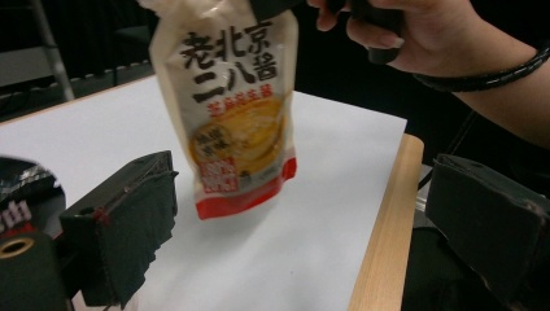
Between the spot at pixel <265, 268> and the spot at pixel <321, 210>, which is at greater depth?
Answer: the spot at pixel <321, 210>
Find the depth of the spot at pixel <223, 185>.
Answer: approx. 19.1 centimetres
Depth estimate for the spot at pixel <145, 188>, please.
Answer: approx. 7.5 centimetres
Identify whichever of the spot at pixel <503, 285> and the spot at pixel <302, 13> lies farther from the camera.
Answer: the spot at pixel <302, 13>
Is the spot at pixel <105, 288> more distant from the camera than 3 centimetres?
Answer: yes
